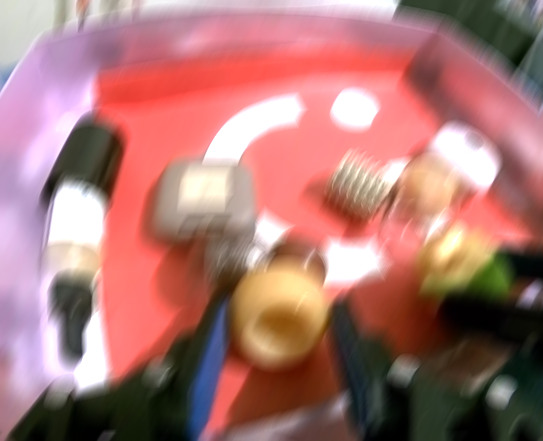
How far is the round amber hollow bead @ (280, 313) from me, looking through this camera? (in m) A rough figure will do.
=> 0.11 meters
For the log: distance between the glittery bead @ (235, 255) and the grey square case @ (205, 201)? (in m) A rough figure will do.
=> 0.03 meters
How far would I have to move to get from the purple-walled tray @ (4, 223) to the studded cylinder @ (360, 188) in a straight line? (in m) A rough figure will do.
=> 0.17 meters
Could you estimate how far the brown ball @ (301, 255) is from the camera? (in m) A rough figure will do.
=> 0.13 meters
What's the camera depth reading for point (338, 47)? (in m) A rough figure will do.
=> 0.23 meters
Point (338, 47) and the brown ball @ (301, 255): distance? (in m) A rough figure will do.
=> 0.18 meters
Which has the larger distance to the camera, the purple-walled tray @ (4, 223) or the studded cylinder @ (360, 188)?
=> The studded cylinder
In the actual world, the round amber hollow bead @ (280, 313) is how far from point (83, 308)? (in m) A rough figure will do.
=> 0.08 meters
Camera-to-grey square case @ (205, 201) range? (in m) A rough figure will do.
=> 0.15 meters
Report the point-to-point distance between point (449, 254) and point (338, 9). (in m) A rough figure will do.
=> 0.19 meters
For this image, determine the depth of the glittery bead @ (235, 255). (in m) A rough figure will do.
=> 0.13 meters
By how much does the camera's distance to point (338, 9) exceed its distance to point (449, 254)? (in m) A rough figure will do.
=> 0.08 meters
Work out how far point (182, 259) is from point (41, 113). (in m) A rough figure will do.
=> 0.13 meters
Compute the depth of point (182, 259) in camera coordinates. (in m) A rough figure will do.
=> 0.15 meters
